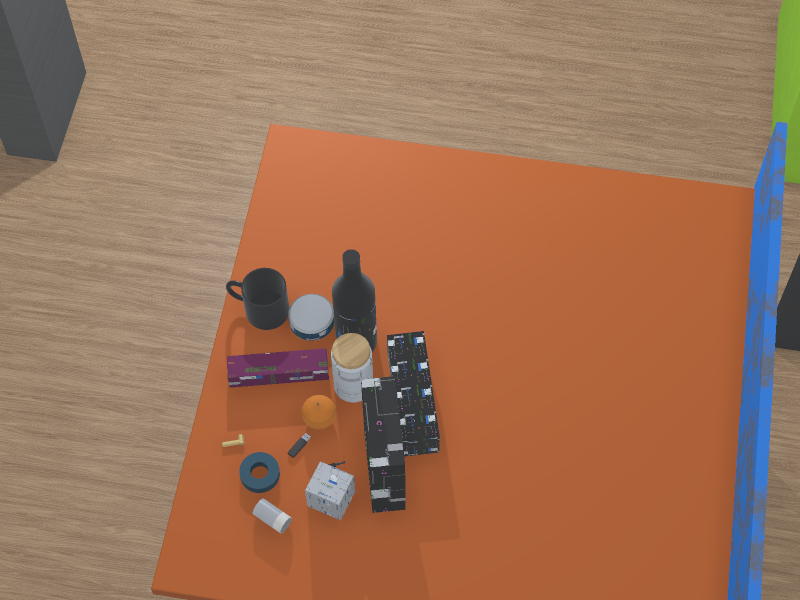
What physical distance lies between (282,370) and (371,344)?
0.170m

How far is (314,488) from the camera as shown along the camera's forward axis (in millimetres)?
2669

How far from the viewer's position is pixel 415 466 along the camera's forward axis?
2766mm

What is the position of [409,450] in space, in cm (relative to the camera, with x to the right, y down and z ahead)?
(1.7, 26.6, 275.5)

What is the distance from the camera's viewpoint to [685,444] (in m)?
2.784

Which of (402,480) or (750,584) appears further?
(402,480)

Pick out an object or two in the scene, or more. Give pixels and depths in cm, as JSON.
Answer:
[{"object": "box", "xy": [330, 490], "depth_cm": 266.7}]

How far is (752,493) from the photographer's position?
8.312 ft

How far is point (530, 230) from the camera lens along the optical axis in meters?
3.008

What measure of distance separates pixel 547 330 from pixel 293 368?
18.85 inches

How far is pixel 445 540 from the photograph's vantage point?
269.7 cm

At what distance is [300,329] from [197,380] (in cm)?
109.0

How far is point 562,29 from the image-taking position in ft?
14.567

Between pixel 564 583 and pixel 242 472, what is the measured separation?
59.2 centimetres

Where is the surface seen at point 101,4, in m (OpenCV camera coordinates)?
(-0.861, -0.853, 4.497)

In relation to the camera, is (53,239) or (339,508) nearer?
(339,508)

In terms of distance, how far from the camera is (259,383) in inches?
111.82

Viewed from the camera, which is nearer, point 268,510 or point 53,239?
point 268,510
